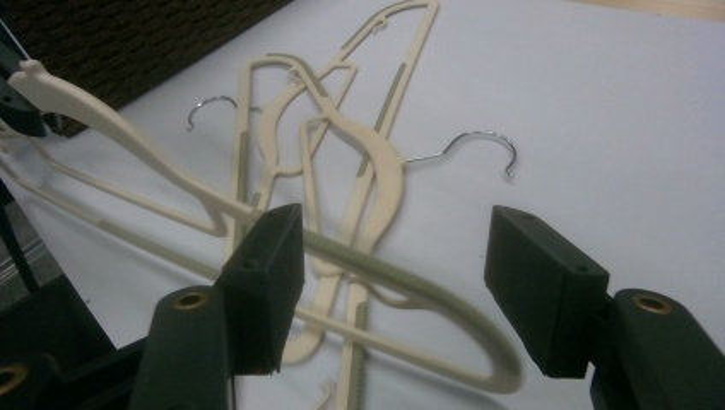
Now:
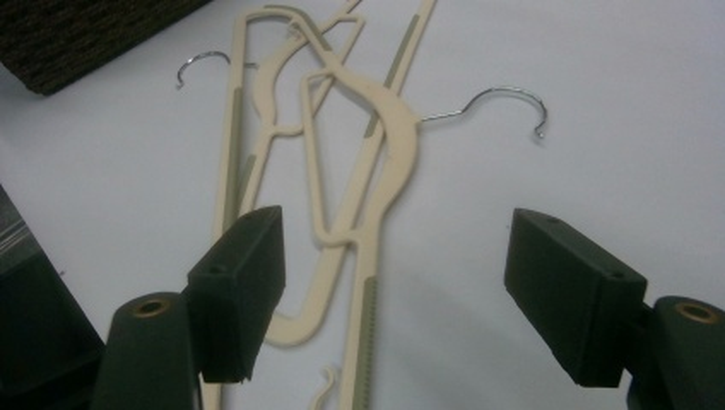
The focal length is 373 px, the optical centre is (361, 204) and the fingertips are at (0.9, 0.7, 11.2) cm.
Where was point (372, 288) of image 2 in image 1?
[363, 312]
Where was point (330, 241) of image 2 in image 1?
[327, 271]
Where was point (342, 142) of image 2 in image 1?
[337, 182]
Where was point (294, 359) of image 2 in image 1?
[296, 376]
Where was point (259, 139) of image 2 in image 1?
[263, 178]
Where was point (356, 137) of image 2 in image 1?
[349, 176]
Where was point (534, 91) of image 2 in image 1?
[506, 134]
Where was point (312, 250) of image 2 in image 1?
[311, 279]
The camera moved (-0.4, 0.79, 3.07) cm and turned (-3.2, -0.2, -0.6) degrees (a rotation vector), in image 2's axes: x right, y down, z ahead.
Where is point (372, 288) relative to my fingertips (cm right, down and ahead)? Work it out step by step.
In image 1: (363, 312)
Lens distortion: small
With the camera's turn undone = (363, 312) rotated by (3.2, 0.2, 0.6) degrees = (363, 290)
Shift in x = 363 - 372 = -9 px, too small to triangulate
Depth by eye: about 18.1 cm
Right of the camera = (x - centre x) * depth / focal length = (372 - 361) * 18.1 / 373 = 0.5 cm
Down from the camera = (y - centre y) * depth / focal length = (288 - 204) * 18.1 / 373 = 4.1 cm
From the fingertips = (right, down, depth) - fingertips = (0.5, 4.1, 18.1) - (0.9, 0.7, 11.2) = (-0.4, 3.4, 6.9) cm
Between the fingers? no
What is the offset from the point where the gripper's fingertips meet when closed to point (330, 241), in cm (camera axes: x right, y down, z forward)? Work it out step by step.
In image 1: (327, 271)
Lens distortion: small
With the camera's turn undone = (327, 271) rotated by (3.2, 0.2, 0.6) degrees = (328, 249)
Shift in y = 249 - 241 = 8 px, too small to triangulate
Depth by eye: about 20.0 cm
Right of the camera = (x - centre x) * depth / focal length = (330 - 361) * 20.0 / 373 = -1.7 cm
Down from the camera = (y - centre y) * depth / focal length = (241 - 204) * 20.0 / 373 = 2.0 cm
From the fingertips = (right, down, depth) - fingertips = (-1.7, 2.0, 20.0) - (0.9, 0.7, 11.2) = (-2.6, 1.3, 8.8) cm
Between the fingers? no
